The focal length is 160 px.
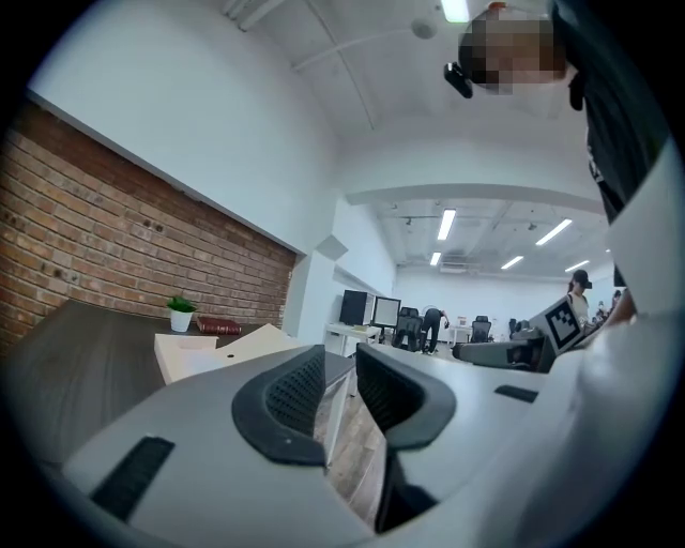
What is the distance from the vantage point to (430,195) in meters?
1.368

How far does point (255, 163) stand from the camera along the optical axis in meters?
0.876

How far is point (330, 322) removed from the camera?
206.3 centimetres

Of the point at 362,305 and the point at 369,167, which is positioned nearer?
the point at 369,167

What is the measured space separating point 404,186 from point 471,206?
7.830ft

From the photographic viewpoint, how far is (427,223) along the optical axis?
3427 mm

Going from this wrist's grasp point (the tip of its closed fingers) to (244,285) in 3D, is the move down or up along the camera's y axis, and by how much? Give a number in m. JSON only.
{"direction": "down", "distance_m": 0.056}

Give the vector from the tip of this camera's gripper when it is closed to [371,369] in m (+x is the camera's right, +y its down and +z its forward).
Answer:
(0.010, 0.005, -0.026)

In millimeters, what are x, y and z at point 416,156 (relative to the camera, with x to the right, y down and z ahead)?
(763, -1148, 1350)

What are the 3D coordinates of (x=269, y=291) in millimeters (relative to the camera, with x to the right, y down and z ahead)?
(-593, 179, 1250)

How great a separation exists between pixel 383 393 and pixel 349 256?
2.184 m

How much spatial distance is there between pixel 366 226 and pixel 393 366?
2.953 metres

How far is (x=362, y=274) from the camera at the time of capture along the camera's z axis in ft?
8.987

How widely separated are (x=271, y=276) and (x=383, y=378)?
133.3 cm

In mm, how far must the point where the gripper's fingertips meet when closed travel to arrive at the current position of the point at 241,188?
1092

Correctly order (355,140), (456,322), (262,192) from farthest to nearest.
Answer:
(456,322) > (355,140) > (262,192)

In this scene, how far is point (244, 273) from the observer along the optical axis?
41.11 inches

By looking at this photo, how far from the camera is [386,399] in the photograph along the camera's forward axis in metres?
0.070

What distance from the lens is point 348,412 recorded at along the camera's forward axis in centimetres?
126.8

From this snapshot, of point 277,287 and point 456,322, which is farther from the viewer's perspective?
point 456,322

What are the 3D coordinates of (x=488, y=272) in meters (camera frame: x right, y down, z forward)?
(4.884, 0.085, 4.266)

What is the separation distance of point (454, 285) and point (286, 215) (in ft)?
17.882

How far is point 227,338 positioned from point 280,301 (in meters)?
0.691

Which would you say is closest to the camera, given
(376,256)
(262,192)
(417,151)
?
(262,192)

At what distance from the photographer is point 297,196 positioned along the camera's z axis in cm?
127.2

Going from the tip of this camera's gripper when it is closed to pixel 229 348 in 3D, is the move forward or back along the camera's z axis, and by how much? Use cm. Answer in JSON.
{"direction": "forward", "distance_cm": 43.9}
